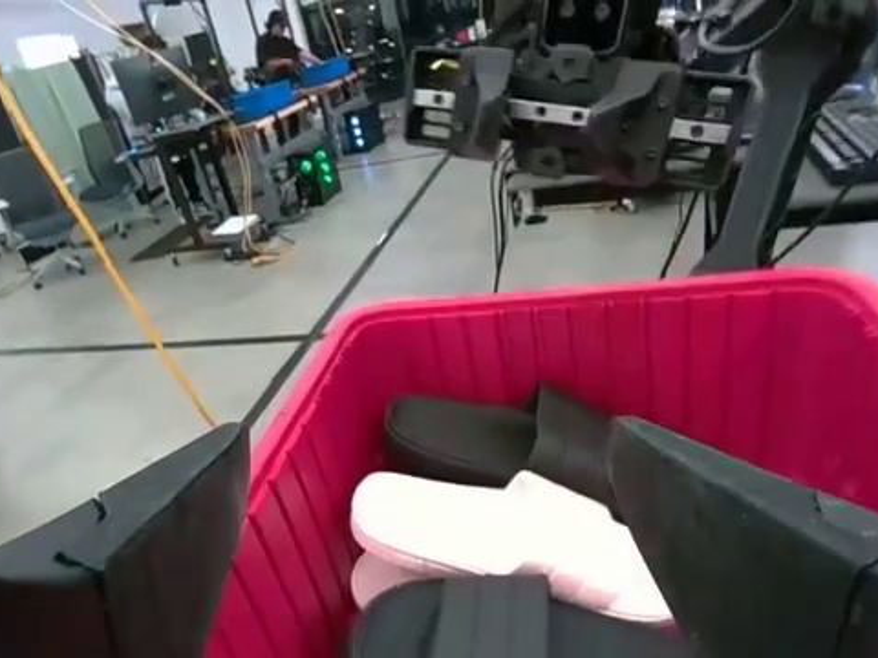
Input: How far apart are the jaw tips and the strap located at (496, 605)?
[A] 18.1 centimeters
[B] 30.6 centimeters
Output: B
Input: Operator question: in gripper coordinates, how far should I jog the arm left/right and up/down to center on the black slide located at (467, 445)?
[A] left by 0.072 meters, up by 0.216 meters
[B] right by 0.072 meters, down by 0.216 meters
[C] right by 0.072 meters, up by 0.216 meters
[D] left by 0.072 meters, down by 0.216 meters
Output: B
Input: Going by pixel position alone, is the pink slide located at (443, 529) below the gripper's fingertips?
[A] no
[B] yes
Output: B
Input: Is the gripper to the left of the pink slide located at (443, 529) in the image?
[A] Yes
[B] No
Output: A
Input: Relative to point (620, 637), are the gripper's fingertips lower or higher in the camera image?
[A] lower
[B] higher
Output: B
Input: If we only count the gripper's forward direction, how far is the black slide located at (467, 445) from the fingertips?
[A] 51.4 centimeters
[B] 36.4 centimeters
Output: B
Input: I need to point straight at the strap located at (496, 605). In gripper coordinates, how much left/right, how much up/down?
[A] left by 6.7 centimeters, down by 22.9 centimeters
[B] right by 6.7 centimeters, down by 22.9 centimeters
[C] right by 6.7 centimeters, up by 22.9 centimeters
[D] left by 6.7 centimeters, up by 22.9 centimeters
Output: B
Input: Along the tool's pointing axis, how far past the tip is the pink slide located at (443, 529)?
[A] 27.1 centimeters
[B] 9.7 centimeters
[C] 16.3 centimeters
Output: A
